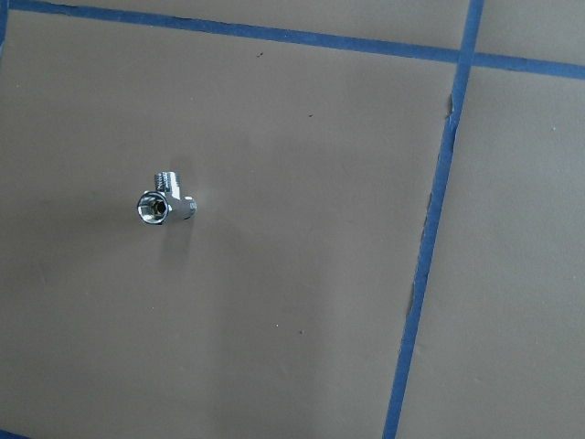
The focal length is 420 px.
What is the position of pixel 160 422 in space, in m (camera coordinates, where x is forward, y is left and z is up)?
(0.371, 0.117, -0.179)

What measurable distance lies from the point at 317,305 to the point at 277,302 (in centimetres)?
3.3

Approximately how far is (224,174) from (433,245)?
17.8 centimetres

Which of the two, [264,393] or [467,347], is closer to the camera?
[467,347]

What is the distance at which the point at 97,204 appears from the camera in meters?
0.370

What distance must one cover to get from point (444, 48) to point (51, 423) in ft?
1.539

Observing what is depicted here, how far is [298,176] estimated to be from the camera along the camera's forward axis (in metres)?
0.343

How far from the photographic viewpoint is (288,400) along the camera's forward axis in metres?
0.353

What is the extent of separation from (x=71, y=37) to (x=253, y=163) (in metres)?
0.197

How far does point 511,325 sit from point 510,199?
96 millimetres

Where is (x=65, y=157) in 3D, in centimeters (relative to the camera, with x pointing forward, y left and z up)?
(37.3, 20.2, 5.3)

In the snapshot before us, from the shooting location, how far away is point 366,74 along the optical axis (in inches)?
13.04

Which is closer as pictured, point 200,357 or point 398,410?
point 398,410

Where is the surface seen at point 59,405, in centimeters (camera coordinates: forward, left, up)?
(38.5, 21.4, -17.1)

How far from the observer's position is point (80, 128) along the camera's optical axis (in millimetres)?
369

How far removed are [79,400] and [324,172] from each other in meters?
0.300

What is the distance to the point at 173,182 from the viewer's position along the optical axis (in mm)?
326

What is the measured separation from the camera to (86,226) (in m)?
0.373

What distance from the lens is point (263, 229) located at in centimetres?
34.9

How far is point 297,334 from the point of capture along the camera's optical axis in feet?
1.146

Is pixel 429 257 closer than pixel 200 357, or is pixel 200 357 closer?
pixel 429 257
